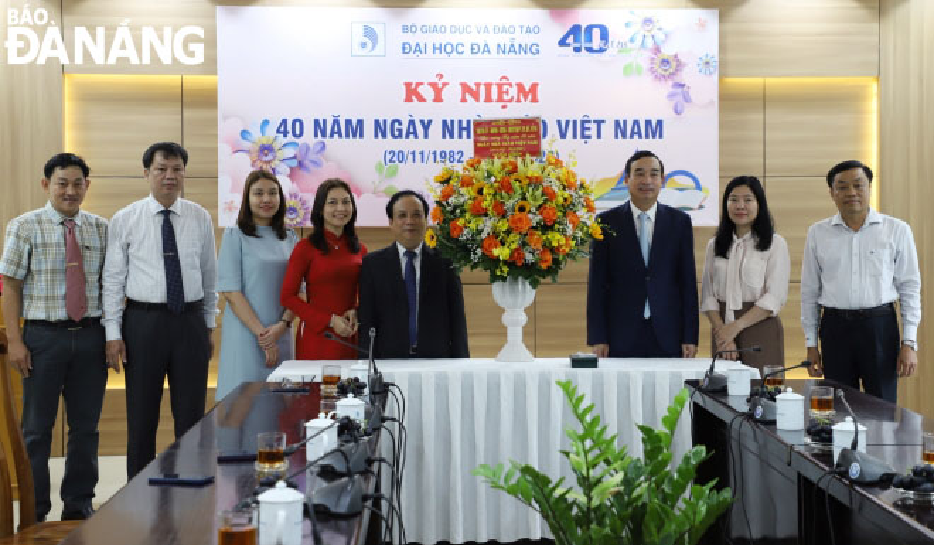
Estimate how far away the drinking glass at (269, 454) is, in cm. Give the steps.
Opposite edges: (271, 431), (271, 472)
Real span parallel to the image plane ~ 9.0 cm
Apparent span = 472 - 431 = 41 px
Focal length ~ 900 px
Distance from the camera = focal length * real span / apparent span = 900 * 9.0 / 41 = 197.6 cm
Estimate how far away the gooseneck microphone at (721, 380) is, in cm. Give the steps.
Opposite edges: (753, 345), (712, 391)
Real span parallel to the image plane ~ 22.8 cm
Apparent span = sqrt((753 - 712)**2 + (391 - 345)**2) = 62 px
Distance from the camera = focal length * real span / apparent span = 900 * 22.8 / 62 = 331.0 cm
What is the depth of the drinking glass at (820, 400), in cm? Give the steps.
Opposite edges: (822, 386), (822, 418)
Real span parallel to the image plane ~ 9.7 cm
Apparent span = 418 - 386 = 32 px
Distance from the camera = focal length * real span / apparent span = 900 * 9.7 / 32 = 272.8 cm
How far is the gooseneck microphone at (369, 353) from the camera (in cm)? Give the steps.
Opposite edges: (370, 327), (383, 395)
Real span parallel to the image plane ~ 24.2 cm
Apparent span = sqrt((383 - 370)**2 + (395 - 327)**2) = 69 px
Distance from the camera = focal length * real span / apparent span = 900 * 24.2 / 69 = 315.7 cm
